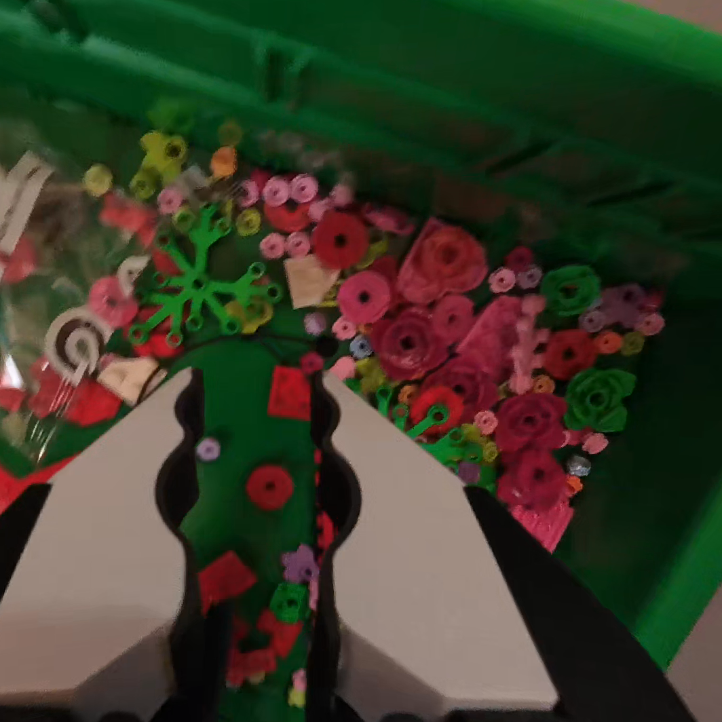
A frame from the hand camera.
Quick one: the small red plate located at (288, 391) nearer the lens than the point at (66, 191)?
No.

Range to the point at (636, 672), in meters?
Roughly 0.07 meters.

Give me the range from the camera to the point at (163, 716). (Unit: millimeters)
Roughly 160 millimeters.

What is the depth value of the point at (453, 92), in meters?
Roughly 0.10 meters.

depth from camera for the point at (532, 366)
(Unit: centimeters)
Roughly 19 centimeters.

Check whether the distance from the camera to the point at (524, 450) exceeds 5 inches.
Yes.

